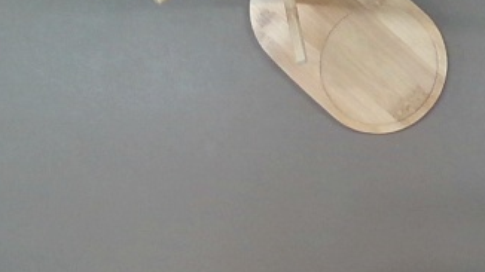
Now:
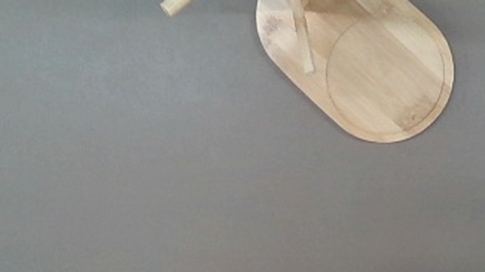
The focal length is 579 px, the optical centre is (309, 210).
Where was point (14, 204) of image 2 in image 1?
[11, 199]
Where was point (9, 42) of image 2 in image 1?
[5, 38]
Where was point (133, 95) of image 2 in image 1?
[128, 90]
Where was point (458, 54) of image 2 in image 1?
[452, 44]
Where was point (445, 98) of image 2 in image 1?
[439, 89]
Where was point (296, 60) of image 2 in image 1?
[289, 51]
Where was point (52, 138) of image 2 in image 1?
[49, 134]
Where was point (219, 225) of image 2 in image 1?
[215, 218]
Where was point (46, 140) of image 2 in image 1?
[43, 135]
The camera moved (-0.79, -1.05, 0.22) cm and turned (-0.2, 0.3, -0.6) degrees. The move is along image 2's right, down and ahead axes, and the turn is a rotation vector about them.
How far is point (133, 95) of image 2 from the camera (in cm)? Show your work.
Same point in image 1: (128, 90)
Lens distortion: small
Corrected for the turn = (128, 90) rotated by (0.2, -0.3, 0.6) degrees = (126, 86)
Disparity in y = 86 - 95 = -9 px, too small to triangulate
Depth ≈ 60.0 cm
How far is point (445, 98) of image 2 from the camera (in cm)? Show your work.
Same point in image 1: (439, 89)
Lens distortion: small
Corrected for the turn = (439, 89) rotated by (0.2, -0.3, 0.6) degrees = (437, 88)
Disparity in y = 88 - 98 = -10 px
Pixels from centre = 88 - 210 = -122 px
Depth = (focal length · move down - pixels from centre · move ahead) / disparity = (579 · (-1.05) - (-122) · 0.22) / (-10) = (-607.95 - (-26.84)) / (-10) = -581.11 / (-10) = 58.1 cm
